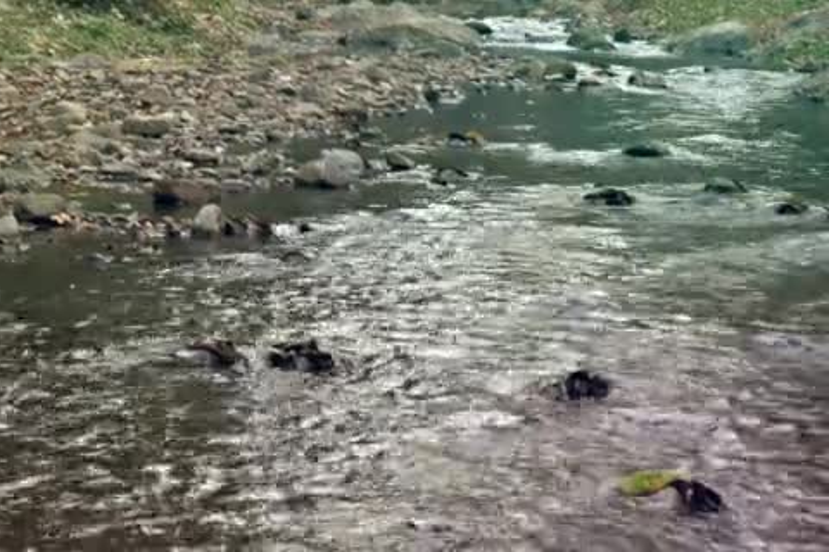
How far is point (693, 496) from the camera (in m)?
9.609
